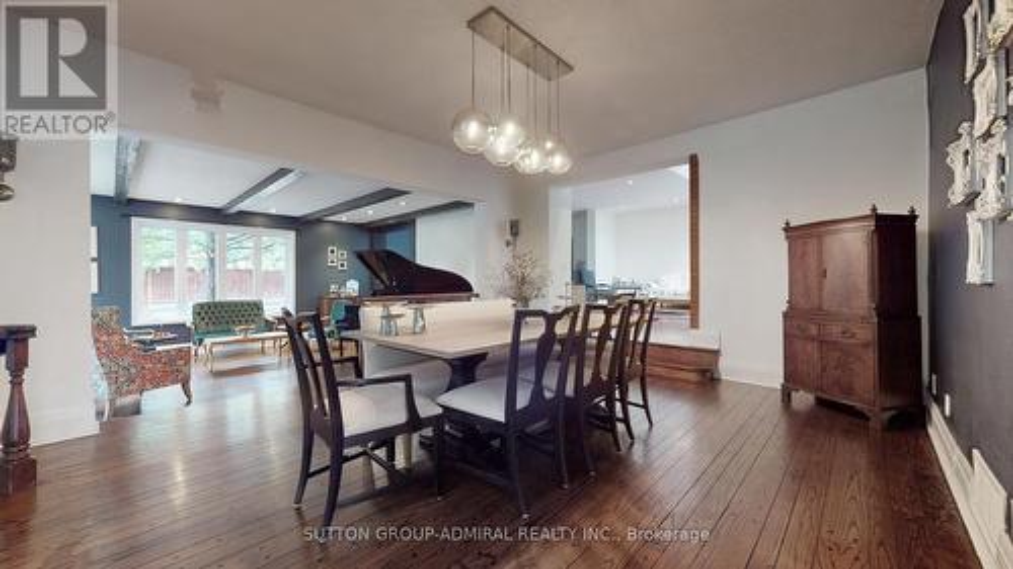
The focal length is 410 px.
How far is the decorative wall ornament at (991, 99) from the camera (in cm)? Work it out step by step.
Endpoints: (989, 54), (988, 129)
Physical size ≈ 28.5 cm
Size in the image = sqrt((989 - 988)^2 + (129 - 54)^2) = 75 px
Distance = focal length * physical size / size in the image = 410 * 28.5 / 75 = 155.8 cm
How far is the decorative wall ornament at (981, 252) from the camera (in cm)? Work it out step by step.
Endpoints: (975, 210), (975, 285)
Physical size ≈ 31.2 cm
Size in the image = 285 - 210 = 75 px
Distance = focal length * physical size / size in the image = 410 * 31.2 / 75 = 170.6 cm
